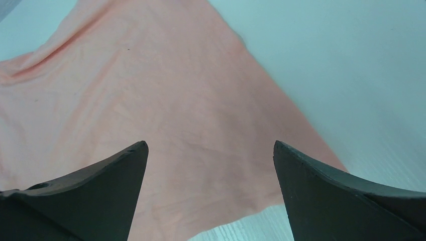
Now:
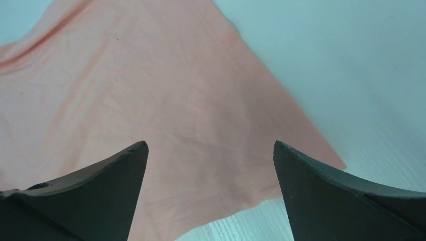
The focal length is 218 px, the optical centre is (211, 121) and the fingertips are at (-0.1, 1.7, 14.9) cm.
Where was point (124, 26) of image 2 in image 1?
[135, 38]
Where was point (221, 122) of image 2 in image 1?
[227, 129]
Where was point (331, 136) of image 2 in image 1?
[335, 143]
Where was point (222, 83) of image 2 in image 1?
[229, 92]
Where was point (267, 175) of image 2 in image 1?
[272, 181]
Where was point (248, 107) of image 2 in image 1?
[254, 115]
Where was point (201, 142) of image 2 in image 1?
[208, 148]
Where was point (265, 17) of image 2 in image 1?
[270, 29]
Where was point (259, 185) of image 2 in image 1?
[264, 190]
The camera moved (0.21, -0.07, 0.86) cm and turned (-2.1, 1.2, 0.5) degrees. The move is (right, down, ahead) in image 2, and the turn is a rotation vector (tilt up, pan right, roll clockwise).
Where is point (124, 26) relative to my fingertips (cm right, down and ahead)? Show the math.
In image 1: (135, 38)
Lens distortion: small
Without the rotation = (135, 38) rotated by (2.1, -1.2, -0.5) degrees = (128, 29)
Parallax in x = 128 - 124 = 4 px, too small to triangulate
Depth ≈ 29.0 cm
Right of the camera ≈ -11.8 cm
Down from the camera ≈ -12.7 cm
Offset = (right, down, depth) - fingertips = (-11.8, -12.7, 29.0) - (-0.1, 1.7, 14.9) = (-11.7, -14.4, 14.1) cm
Is that point where the fingertips would close? no
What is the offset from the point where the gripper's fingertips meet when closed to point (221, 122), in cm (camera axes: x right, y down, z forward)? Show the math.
In image 1: (227, 129)
Lens distortion: small
Without the rotation = (227, 129) rotated by (2.1, -1.2, -0.5) degrees = (222, 121)
Parallax in x = 222 - 221 = 1 px, too small to triangulate
Depth ≈ 22.2 cm
Right of the camera = (x - centre x) * depth / focal length = (221 - 211) * 22.2 / 218 = 1.0 cm
Down from the camera = (y - centre y) * depth / focal length = (122 - 121) * 22.2 / 218 = 0.1 cm
Offset = (right, down, depth) - fingertips = (1.0, 0.1, 22.2) - (-0.1, 1.7, 14.9) = (1.1, -1.6, 7.3) cm
Is that point where the fingertips would close? no
